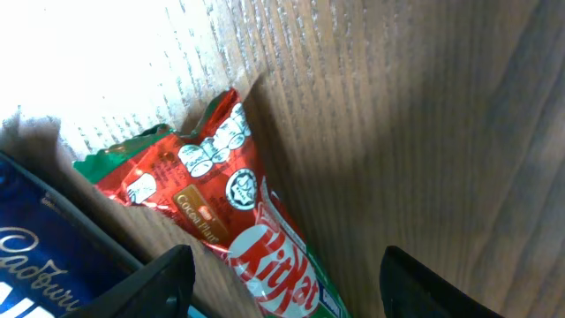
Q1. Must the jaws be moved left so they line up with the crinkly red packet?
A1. Yes

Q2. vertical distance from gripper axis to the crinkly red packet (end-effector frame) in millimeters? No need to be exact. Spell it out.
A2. Up forty millimetres

